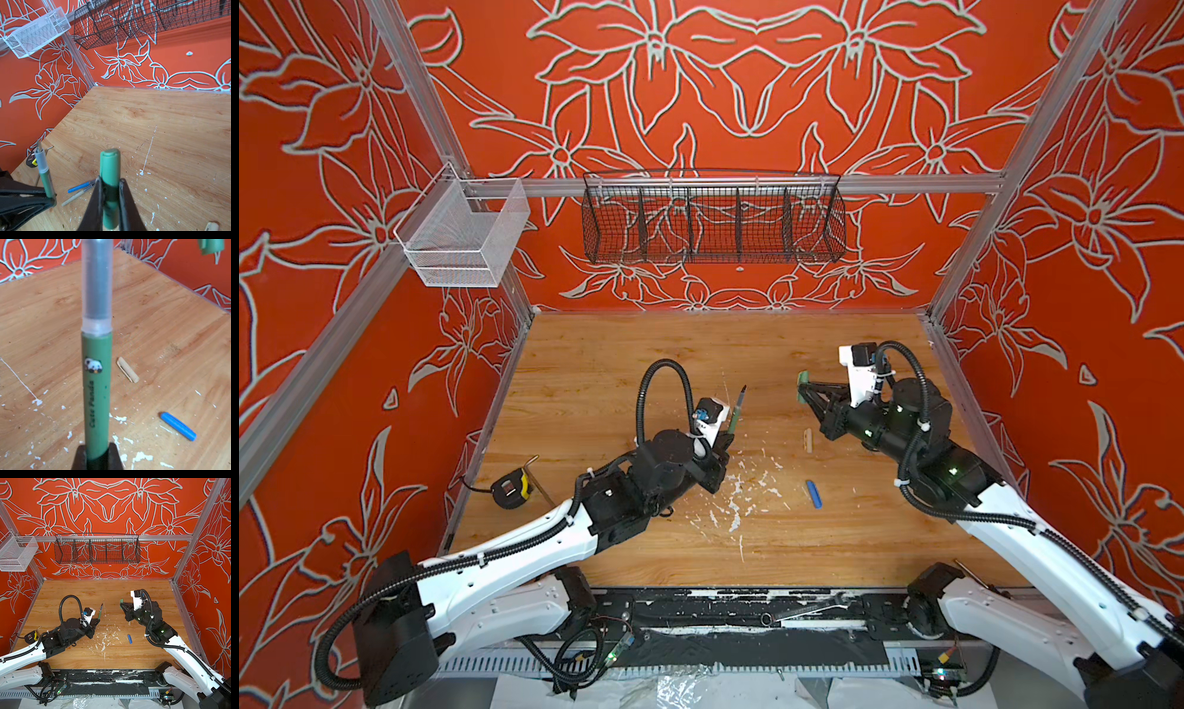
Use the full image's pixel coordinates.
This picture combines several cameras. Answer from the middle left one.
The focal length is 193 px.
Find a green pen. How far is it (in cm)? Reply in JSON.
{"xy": [96, 388], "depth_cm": 7.6}
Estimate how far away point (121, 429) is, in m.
0.32
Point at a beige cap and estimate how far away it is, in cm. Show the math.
Pixel: (128, 370)
Endpoints: (117, 358), (137, 382)
Span in pixels = sqrt((137 - 117)^2 + (382 - 358)^2) = 31 px
Real span: about 5.8 cm
Depth = focal length * real span / span in pixels = 193 * 5.8 / 31 = 36.1 cm
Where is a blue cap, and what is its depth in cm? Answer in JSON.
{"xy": [178, 426], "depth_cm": 31.5}
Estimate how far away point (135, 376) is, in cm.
36.9
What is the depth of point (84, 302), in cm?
6.8
